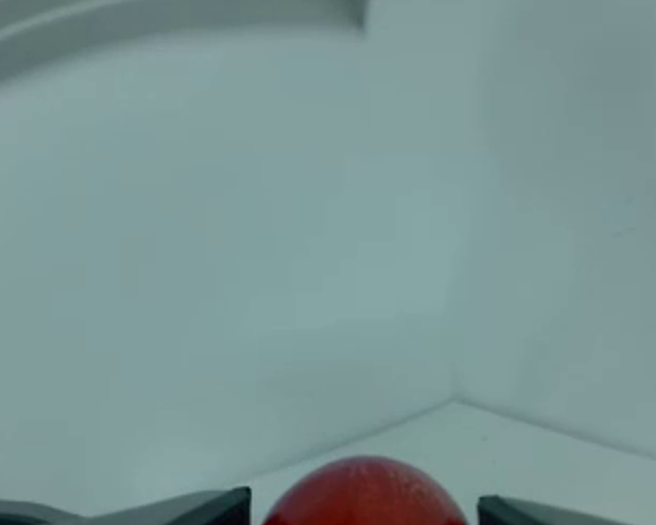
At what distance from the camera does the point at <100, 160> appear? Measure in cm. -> 49.1
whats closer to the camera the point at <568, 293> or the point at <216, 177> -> point at <568, 293>
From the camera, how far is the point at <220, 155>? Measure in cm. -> 54.2
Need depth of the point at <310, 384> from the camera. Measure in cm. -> 51.2
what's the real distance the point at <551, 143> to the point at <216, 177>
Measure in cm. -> 47.9
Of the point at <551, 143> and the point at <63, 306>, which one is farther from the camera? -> point at <63, 306>
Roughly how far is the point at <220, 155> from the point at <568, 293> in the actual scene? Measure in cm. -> 54.9
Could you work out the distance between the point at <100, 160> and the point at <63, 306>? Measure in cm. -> 24.0
